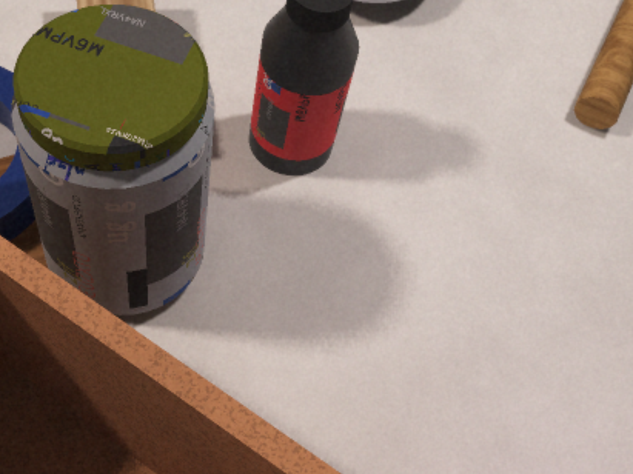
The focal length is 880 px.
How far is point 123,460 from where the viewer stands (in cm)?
38.8

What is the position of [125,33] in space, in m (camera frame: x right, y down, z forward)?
(-0.074, -0.079, 0.335)

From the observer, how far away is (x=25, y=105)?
1.021ft

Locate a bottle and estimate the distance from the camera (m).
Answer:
[304,73], 0.411 m

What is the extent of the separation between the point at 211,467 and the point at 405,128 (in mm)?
253

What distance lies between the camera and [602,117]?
0.52 metres

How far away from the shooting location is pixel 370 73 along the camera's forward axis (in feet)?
1.73

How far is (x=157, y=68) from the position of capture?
328mm

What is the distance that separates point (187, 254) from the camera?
40.0 cm

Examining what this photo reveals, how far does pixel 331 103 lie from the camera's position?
0.43 meters

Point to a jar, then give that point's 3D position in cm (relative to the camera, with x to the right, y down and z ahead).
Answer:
[117,151], at (-7.1, -3.0, 30.9)

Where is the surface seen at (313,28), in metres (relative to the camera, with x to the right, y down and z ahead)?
(-0.001, -0.094, 0.395)

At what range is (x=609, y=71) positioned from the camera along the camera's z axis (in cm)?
52.1
